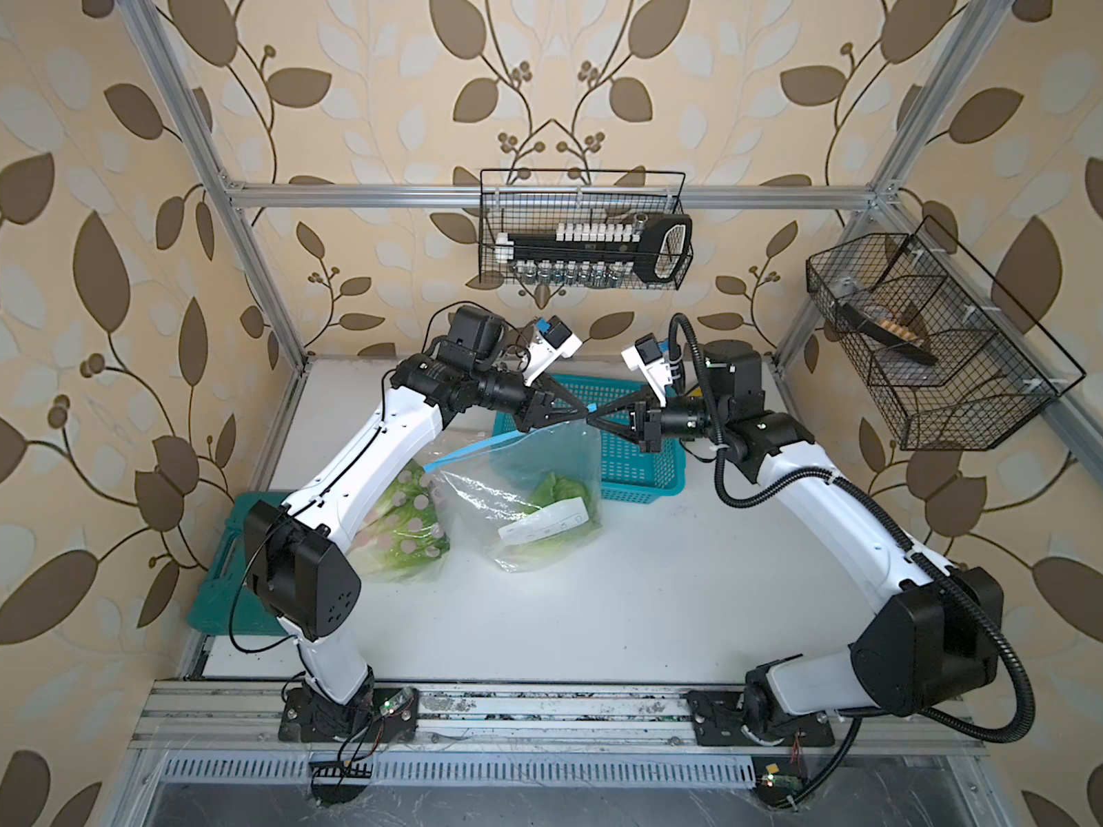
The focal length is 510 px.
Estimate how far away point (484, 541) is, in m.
0.76
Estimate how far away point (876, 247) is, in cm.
93.8
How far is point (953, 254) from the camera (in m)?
0.79
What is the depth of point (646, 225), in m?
0.82
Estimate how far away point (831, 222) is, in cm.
99.0
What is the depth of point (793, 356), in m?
1.22
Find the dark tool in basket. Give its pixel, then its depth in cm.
(911, 351), 76.4 cm
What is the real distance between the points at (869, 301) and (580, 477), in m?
0.59
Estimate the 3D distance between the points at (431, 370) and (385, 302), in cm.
63.8
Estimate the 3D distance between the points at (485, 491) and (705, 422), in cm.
32.6
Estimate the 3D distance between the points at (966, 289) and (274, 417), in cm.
131.0
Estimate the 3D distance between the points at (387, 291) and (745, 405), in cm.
79.4
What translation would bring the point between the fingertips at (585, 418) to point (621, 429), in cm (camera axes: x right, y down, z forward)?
4.9, 1.5, -0.7
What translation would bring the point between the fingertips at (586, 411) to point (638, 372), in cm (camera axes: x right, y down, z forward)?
6.0, -5.0, -5.2
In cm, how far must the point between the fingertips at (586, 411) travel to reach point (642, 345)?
12.2
